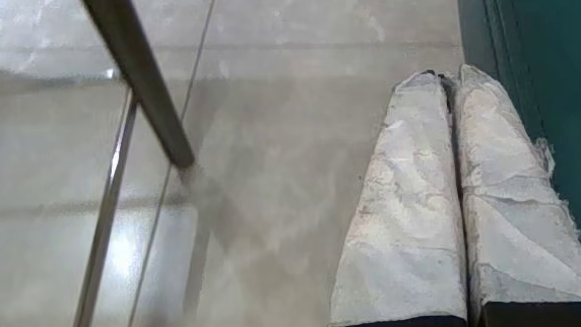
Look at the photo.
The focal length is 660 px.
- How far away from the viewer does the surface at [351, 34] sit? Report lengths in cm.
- 110.9cm
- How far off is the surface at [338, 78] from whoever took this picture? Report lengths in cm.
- 104.9cm
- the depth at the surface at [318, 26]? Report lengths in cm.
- 113.1cm
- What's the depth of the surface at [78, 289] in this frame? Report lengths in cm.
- 87.5cm
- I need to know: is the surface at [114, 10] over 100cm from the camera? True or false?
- false
